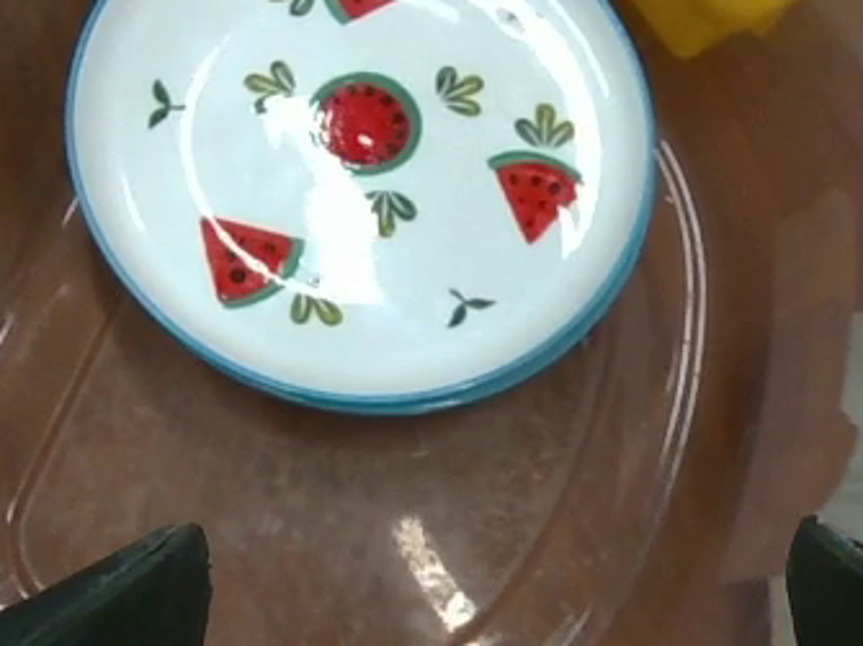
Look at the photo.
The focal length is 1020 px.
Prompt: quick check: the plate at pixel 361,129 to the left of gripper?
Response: Yes.

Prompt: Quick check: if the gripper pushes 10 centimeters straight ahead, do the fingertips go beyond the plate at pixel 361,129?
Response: No.

